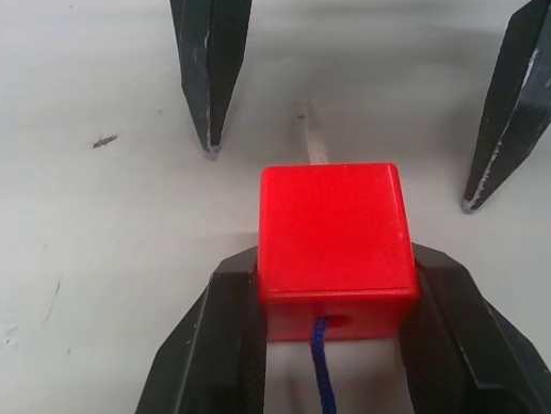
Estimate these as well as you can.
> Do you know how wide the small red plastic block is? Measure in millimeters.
Approximately 29 mm.
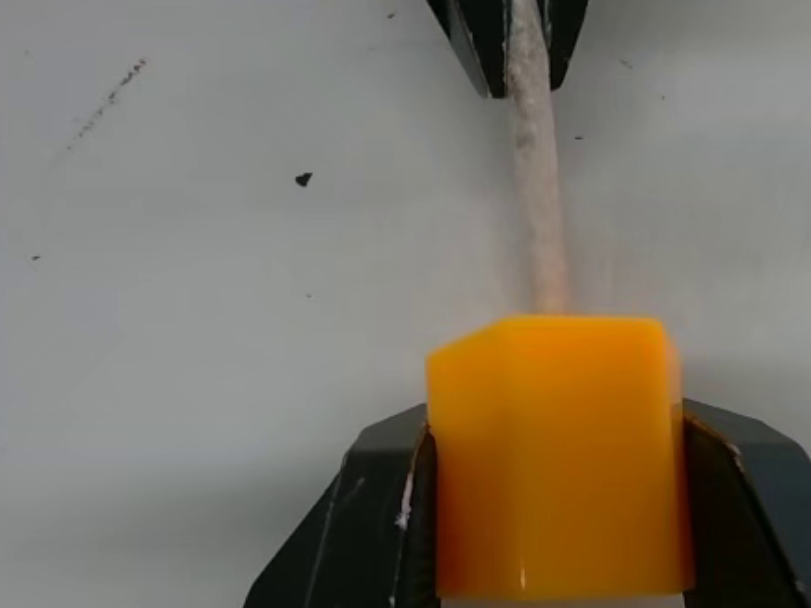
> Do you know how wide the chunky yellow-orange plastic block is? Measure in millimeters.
Approximately 27 mm.
